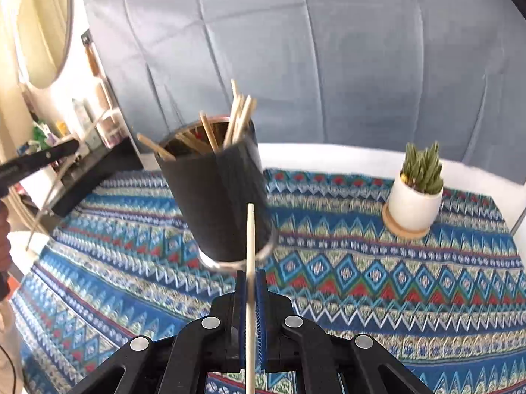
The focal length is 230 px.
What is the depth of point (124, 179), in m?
0.568
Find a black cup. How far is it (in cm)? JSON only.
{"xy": [213, 187], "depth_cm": 20.8}
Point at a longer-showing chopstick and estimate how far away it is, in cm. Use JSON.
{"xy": [147, 141], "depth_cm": 19.0}
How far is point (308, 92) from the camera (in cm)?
38.5
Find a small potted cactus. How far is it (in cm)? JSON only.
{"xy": [415, 197], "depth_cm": 22.3}
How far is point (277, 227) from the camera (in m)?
0.330
